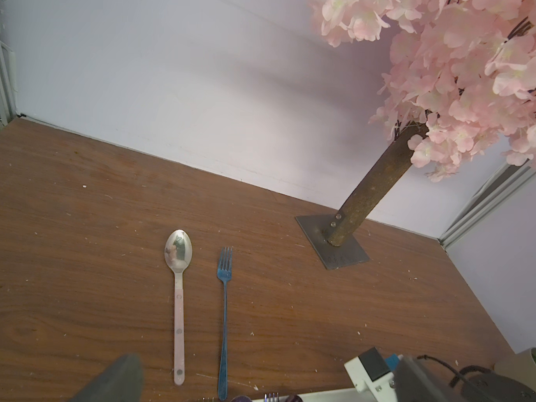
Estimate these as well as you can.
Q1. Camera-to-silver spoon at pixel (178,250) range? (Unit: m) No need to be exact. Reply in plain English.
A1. Seen from the camera, the silver spoon at pixel (178,250) lies at a depth of 0.42 m.

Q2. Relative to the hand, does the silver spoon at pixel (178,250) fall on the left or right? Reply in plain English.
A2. Horizontally, the silver spoon at pixel (178,250) is offset from the gripper to the left.

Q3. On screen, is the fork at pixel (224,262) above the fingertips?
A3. Yes.

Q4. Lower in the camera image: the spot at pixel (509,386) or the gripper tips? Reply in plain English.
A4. In the camera image, the spot at pixel (509,386) appears lower than the gripper tips.

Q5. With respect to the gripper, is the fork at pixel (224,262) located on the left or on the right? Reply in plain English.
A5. The fork at pixel (224,262) is positioned to the gripper's left.

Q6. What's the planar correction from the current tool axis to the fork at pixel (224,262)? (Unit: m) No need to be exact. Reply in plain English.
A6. The sideways and vertical offset from the gripper's axis to the fork at pixel (224,262) is 0.07 m left and 0.19 m down.

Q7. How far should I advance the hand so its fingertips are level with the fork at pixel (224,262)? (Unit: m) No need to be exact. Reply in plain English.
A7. Moving straight along its axis, the tool tip reaches the level of the fork at pixel (224,262) after 0.31 m.

